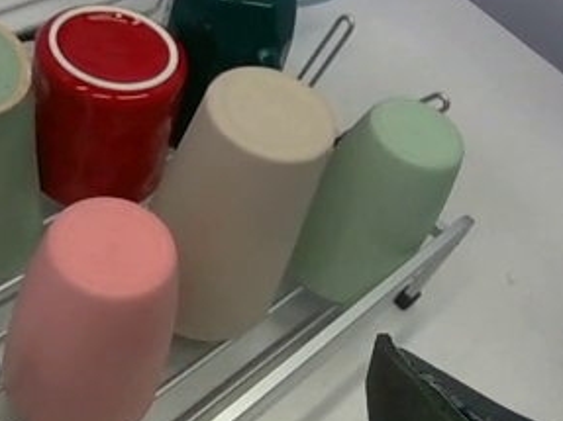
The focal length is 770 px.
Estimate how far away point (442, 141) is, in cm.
39.2
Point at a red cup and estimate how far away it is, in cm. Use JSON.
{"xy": [110, 69], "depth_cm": 39.6}
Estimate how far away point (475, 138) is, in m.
0.655
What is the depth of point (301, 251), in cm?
44.6
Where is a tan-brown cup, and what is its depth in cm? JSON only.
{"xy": [244, 171], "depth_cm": 32.9}
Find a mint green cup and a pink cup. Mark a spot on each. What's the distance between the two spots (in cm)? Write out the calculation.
Mint green cup: at (389, 181), depth ≈ 38.7 cm
Pink cup: at (97, 308), depth ≈ 29.5 cm
Gap across the image ≈ 15.0 cm
Depth gap = 38.7 - 29.5 = 9.2 cm
Straight-line distance = √(gap across the image² + depth gap²) = √(15.0² + 9.2²) = 17.6 cm
